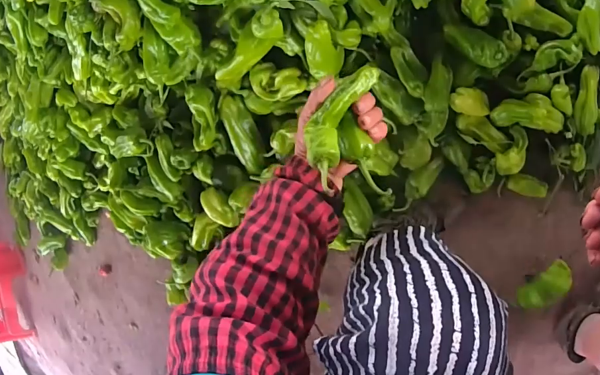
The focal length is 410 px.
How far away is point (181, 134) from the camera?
2.378ft

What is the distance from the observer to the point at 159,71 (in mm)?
599

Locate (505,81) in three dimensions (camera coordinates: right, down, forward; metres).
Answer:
(0.317, -0.163, 0.560)

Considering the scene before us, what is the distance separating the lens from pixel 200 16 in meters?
0.66

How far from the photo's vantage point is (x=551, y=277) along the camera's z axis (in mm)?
562

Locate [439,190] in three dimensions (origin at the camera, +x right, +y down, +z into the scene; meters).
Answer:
(0.221, 0.006, 0.623)

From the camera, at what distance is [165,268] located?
907mm

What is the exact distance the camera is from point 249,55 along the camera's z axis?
56.8 cm

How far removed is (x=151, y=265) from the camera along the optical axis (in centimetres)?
92.9

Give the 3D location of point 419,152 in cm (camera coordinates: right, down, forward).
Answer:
(18.8, -5.5, 62.0)

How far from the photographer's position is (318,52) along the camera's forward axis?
53.4 centimetres

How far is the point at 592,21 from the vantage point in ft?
1.44

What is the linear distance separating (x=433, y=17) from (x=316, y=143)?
39.4cm
